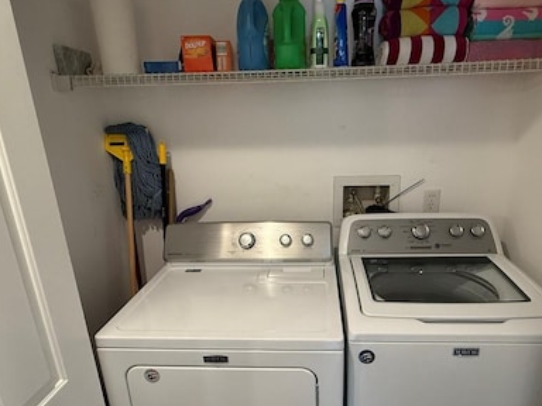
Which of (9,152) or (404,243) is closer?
(9,152)

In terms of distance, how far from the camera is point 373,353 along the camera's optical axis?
1.23 meters

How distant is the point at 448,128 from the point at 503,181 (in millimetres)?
411

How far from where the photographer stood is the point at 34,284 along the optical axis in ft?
3.37

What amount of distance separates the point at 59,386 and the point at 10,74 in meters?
0.85

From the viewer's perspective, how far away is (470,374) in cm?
121

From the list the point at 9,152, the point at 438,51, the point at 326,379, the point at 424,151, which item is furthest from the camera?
the point at 424,151

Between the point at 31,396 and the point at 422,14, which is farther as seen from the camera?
the point at 422,14

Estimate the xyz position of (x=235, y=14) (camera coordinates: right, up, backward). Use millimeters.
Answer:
(-160, 893, -1902)

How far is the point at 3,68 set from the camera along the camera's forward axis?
960 mm

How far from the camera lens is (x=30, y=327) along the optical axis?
40.0 inches

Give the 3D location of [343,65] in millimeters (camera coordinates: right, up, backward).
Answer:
(322, 587, -1662)

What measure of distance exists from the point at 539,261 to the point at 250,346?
1.35 m

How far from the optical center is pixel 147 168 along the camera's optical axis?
6.58 feet

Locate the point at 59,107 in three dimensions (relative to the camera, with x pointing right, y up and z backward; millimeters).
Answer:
(-857, 384, -1666)

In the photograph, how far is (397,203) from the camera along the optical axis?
200cm

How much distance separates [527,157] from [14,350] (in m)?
2.10

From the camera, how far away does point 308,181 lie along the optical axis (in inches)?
80.5

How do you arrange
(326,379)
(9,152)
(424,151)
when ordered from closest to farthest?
(9,152), (326,379), (424,151)

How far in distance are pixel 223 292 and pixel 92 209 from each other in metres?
0.78

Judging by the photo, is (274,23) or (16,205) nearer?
(16,205)

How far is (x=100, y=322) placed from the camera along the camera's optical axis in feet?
6.28

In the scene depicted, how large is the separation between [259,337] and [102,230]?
43.6 inches
